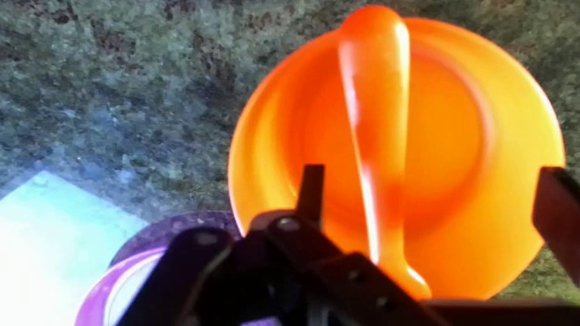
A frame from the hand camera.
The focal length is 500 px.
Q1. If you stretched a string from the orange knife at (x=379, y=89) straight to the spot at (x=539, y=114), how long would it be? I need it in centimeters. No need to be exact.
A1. About 7 cm apart.

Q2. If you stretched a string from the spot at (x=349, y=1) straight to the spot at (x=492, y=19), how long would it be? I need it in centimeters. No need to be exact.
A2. About 8 cm apart.

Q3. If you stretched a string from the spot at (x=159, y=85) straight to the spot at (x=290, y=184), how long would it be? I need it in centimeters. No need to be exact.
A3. About 14 cm apart.

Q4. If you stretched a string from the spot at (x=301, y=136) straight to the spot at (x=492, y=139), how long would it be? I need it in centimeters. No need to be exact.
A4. About 8 cm apart.

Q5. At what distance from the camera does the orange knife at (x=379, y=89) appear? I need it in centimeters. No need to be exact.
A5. Estimated at 15 cm.

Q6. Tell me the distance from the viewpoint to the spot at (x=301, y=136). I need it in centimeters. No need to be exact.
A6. 20 cm, roughly.

